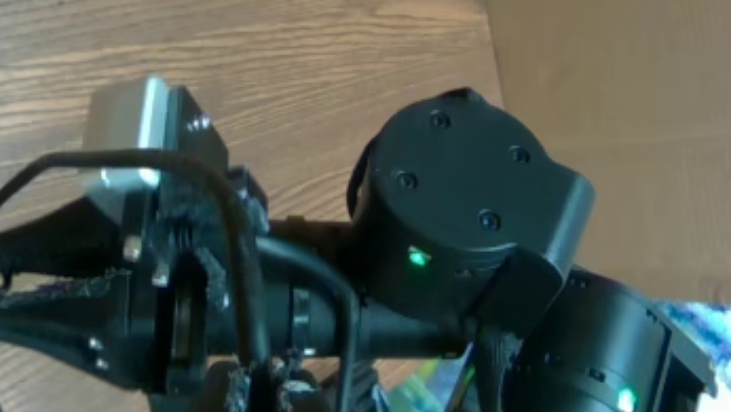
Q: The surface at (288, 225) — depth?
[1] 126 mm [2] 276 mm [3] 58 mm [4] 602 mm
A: 2
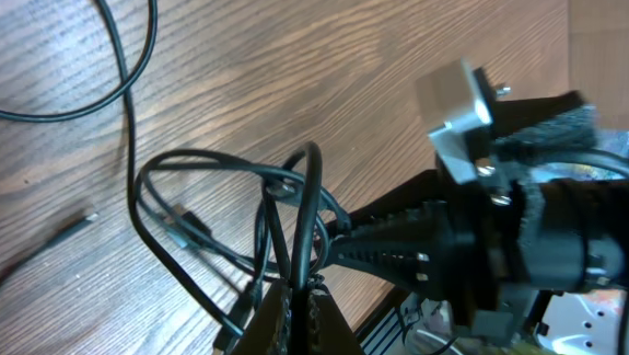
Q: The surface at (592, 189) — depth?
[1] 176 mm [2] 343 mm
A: 1
